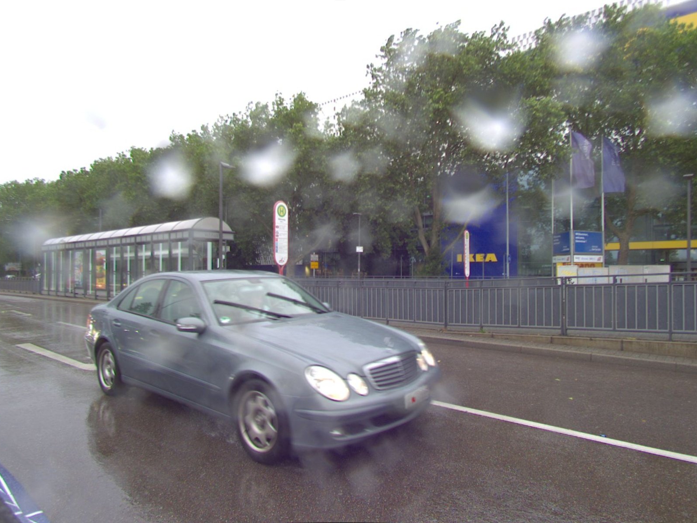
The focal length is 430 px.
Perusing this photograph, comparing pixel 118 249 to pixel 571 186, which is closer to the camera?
pixel 118 249

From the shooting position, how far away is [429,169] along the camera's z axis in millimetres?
30622

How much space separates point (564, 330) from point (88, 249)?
2270 cm

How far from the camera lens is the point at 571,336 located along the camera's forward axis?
702cm

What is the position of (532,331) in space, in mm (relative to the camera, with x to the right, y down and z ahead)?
(3239, 1195, 7714)

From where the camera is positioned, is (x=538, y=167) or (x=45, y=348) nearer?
(x=45, y=348)

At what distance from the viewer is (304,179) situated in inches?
1673

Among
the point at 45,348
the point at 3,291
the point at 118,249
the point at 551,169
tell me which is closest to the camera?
the point at 45,348

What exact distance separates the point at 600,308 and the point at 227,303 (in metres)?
5.67

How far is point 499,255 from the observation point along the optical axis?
190 feet

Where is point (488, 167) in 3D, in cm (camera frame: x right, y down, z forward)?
(868, -569, 2702)

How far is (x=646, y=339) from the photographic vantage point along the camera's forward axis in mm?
6461

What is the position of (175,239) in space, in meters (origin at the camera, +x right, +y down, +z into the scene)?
(-6.20, -0.79, 15.48)

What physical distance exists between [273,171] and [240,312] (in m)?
33.6

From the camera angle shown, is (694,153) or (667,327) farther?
(694,153)

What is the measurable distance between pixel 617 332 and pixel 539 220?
31444mm

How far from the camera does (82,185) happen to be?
60008 mm

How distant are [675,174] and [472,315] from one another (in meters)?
27.4

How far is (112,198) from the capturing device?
6568cm

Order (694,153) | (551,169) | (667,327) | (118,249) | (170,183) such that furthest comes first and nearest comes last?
1. (170,183)
2. (694,153)
3. (551,169)
4. (118,249)
5. (667,327)

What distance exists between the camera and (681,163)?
92.6ft

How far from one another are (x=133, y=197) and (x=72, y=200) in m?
14.5

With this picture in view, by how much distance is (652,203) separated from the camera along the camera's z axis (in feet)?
103
